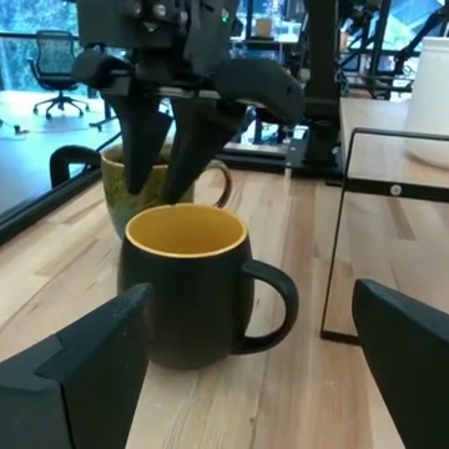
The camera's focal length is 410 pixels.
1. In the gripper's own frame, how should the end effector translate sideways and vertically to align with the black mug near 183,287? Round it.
3cm to the left; 7cm down
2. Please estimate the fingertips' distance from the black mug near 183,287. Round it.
16cm
